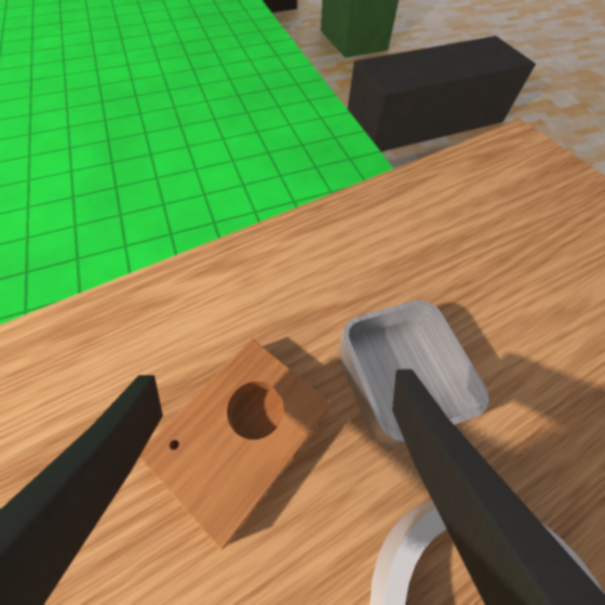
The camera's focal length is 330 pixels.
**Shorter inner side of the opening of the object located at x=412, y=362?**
Roughly 5.5 centimeters.

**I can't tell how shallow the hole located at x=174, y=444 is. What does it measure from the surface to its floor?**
Roughly 0.6 centimeters.

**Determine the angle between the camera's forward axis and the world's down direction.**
Roughly 30°.

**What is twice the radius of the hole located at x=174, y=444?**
Roughly 0.5 centimeters.

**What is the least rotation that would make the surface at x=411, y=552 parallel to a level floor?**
Roughly 0°.

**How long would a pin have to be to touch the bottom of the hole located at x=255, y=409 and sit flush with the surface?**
Roughly 1.5 centimeters.

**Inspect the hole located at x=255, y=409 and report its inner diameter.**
Roughly 2.9 centimeters.

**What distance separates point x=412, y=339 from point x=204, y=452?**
Roughly 13.5 centimeters.

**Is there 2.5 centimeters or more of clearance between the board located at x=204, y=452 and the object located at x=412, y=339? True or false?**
False.

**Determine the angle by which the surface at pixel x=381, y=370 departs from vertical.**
Roughly 90°.

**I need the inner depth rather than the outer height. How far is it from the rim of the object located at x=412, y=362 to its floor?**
Roughly 2.2 centimeters.

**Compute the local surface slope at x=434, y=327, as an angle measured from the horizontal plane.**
Roughly 90°.

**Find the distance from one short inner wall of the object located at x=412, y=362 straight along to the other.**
Roughly 6.3 centimeters.

